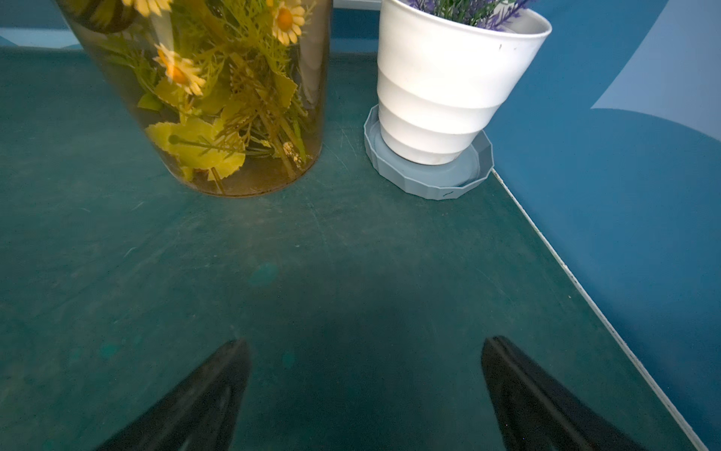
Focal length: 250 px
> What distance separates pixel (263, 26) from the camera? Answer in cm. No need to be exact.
roughly 14 cm
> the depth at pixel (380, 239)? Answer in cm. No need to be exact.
roughly 22 cm
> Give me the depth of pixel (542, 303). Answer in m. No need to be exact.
roughly 0.21 m
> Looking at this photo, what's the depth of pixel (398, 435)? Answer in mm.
roughly 142 mm
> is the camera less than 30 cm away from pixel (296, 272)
yes
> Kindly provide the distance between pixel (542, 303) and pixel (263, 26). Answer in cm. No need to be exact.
roughly 27 cm
